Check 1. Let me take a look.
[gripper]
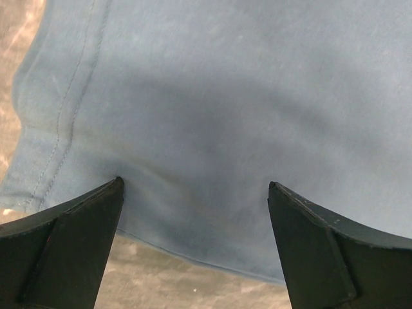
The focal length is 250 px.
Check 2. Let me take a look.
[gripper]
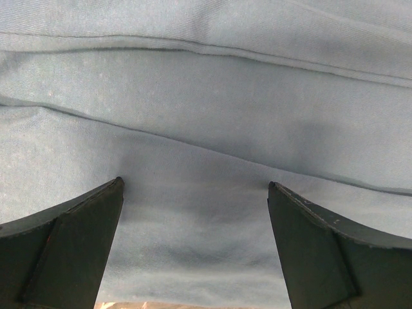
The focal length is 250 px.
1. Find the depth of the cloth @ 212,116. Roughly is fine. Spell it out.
fourteen centimetres
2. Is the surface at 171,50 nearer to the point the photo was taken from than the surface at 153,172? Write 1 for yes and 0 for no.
1
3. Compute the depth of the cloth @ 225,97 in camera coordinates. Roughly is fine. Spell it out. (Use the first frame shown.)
fourteen centimetres
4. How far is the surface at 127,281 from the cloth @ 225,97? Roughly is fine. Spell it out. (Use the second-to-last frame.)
fifteen centimetres
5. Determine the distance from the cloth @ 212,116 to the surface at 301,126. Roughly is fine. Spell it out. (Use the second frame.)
five centimetres
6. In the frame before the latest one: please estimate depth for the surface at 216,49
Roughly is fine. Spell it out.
thirteen centimetres
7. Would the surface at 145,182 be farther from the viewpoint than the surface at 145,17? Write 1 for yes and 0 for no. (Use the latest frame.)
1
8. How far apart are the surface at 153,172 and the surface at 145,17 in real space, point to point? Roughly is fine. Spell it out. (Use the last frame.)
eight centimetres
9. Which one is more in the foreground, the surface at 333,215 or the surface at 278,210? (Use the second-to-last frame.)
the surface at 333,215
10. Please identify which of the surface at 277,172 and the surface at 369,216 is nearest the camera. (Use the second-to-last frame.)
the surface at 277,172
